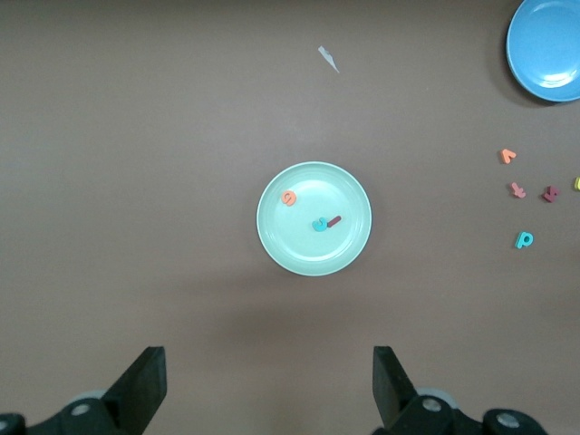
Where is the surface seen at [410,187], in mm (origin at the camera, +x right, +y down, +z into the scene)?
(212, -62, 629)

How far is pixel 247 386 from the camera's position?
2.142 feet

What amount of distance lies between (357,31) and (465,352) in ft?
2.029

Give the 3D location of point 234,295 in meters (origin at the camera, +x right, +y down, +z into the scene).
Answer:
(-0.106, 0.135, 0.637)

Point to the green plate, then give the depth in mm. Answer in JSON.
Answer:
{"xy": [277, 250], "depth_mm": 617}

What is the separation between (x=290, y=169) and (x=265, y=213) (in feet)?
0.283

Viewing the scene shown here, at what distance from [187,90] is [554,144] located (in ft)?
2.168

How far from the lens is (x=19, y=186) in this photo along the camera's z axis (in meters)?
0.608

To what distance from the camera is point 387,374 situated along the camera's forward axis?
0.125m

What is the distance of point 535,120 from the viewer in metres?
0.624

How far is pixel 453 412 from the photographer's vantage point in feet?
0.333

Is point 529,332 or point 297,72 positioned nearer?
point 297,72

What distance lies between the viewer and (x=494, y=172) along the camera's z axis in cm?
63.1

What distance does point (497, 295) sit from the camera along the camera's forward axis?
652 mm

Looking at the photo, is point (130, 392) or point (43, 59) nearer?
point (130, 392)

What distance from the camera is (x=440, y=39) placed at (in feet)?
1.989

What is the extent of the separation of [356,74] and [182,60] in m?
0.300

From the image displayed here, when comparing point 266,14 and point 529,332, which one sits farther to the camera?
point 529,332
